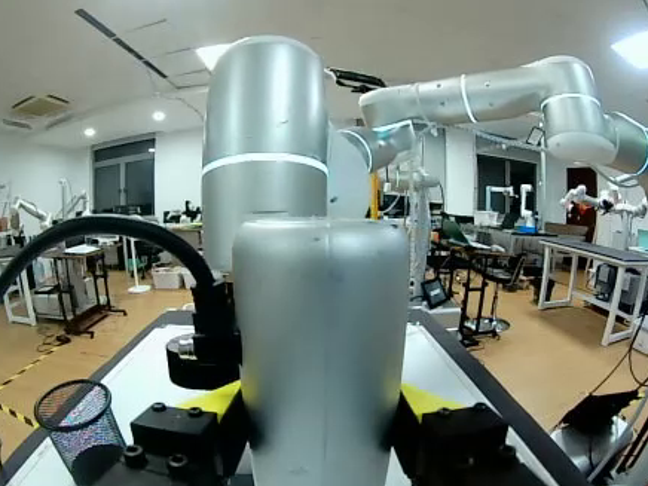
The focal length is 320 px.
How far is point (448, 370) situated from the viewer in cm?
45.7

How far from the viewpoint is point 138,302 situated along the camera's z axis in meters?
3.10

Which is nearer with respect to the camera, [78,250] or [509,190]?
[78,250]

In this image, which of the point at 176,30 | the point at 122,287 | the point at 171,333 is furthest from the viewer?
the point at 122,287

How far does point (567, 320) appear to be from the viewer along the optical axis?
7.958 ft

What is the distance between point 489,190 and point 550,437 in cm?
553.0

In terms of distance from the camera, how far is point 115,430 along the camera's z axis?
8.02 inches

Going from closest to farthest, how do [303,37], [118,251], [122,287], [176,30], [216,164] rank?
[216,164], [176,30], [303,37], [122,287], [118,251]

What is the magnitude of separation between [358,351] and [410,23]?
299.1 cm

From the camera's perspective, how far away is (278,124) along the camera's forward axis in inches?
8.19

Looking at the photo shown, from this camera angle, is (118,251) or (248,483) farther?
(118,251)

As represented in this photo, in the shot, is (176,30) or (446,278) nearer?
(176,30)

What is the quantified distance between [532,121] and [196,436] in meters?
5.87

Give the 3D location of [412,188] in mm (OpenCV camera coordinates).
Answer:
(599, -383, 2068)

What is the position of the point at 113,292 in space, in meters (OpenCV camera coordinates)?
(-2.788, 0.583, 3.455)

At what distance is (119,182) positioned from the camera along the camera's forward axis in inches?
201.45

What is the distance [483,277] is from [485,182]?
3679mm

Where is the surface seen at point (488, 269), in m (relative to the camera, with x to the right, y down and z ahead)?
(1.476, 0.213, 2.549)

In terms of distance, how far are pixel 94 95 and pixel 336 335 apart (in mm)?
4554

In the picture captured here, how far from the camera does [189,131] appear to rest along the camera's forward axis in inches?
197.73

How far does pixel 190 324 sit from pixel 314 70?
0.60 metres

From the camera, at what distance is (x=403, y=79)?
3529mm

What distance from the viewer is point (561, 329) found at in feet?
7.34
